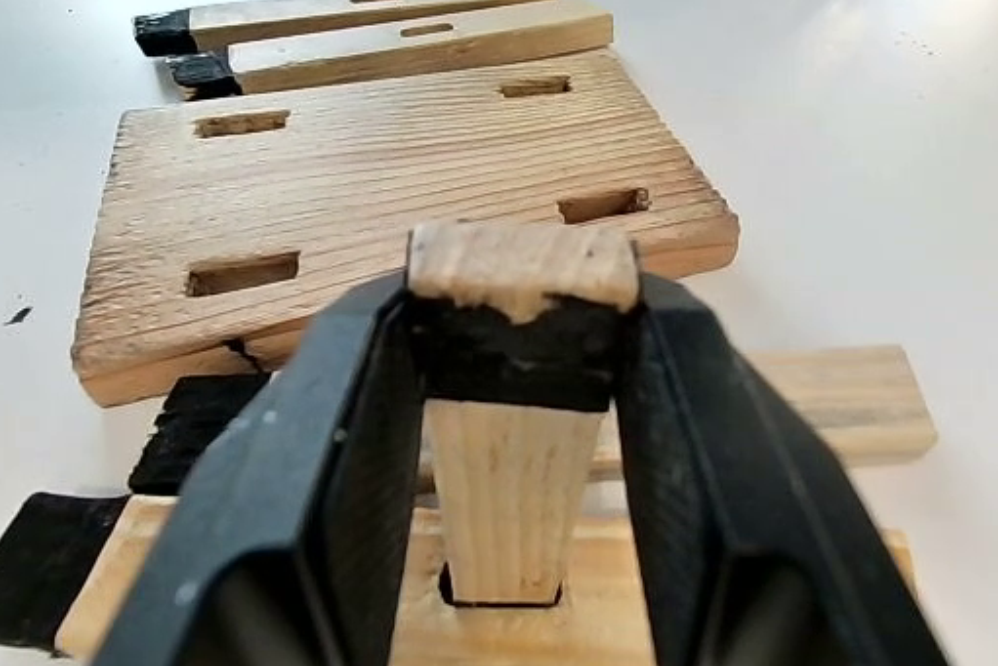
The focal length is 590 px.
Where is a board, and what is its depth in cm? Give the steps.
Position in the image: (249, 208)
Endpoints: (88, 266), (670, 134)
Size in pixels = sqrt((670 - 88)^2 + (266 - 134)^2) = 597 px
Real size: about 20.6 cm
Distance from the camera = focal length * real size / size in pixels = 590 * 20.6 / 597 = 20.4 cm
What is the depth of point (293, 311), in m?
0.170
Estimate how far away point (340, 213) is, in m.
0.198
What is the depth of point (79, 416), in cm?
17.1
